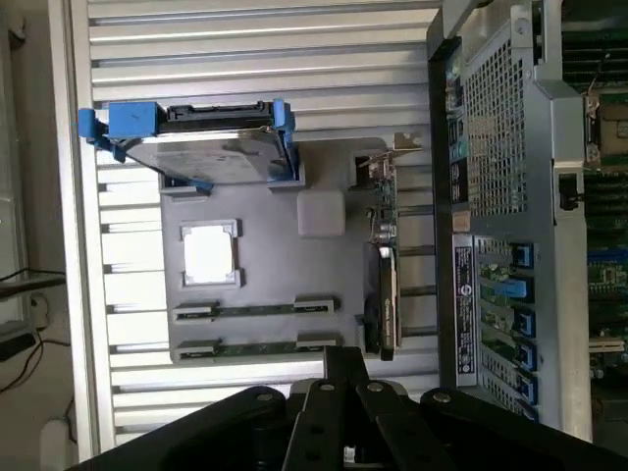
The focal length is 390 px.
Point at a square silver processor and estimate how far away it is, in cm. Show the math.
Position in the image: (208, 253)
Edges: (209, 221), (212, 284)
Apparent span = √((212 - 209)² + (284 - 221)²) = 63 px
Actual span ≈ 5.9 cm
Depth = focal length · actual span / apparent span = 390 · 5.9 / 63 = 36.5 cm
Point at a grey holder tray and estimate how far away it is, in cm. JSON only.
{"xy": [324, 210], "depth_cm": 22.9}
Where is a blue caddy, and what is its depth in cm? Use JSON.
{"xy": [197, 142], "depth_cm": 22.9}
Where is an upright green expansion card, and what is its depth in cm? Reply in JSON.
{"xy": [383, 266], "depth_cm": 29.4}
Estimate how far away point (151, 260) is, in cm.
37.6
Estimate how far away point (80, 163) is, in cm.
38.2
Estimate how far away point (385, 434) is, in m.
0.082
